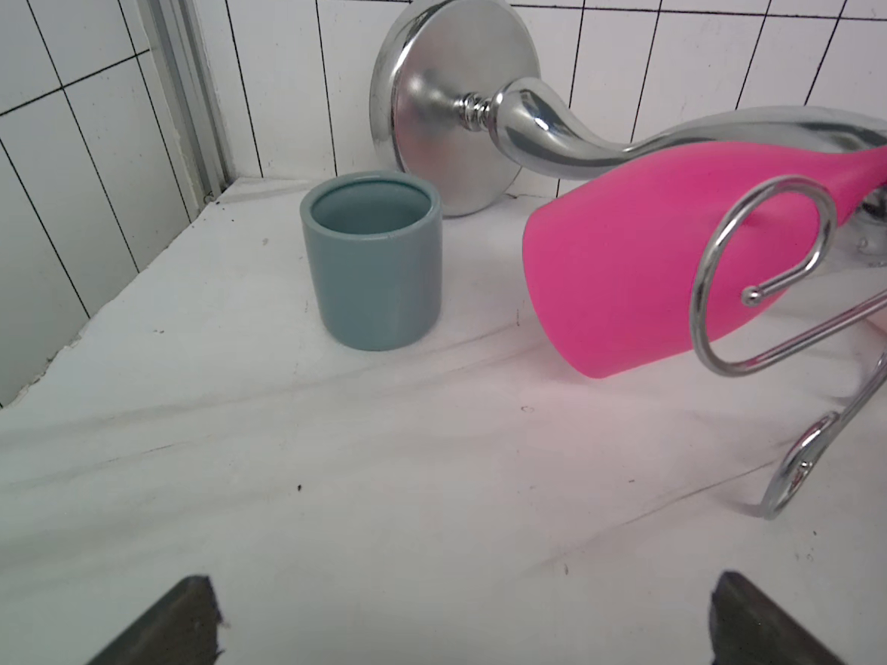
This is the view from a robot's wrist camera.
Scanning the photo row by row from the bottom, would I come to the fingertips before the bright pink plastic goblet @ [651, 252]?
yes
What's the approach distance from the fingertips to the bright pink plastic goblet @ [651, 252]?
106 mm
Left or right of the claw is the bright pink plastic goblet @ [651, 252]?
right
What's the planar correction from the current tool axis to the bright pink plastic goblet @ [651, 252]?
74 mm right, 23 mm up
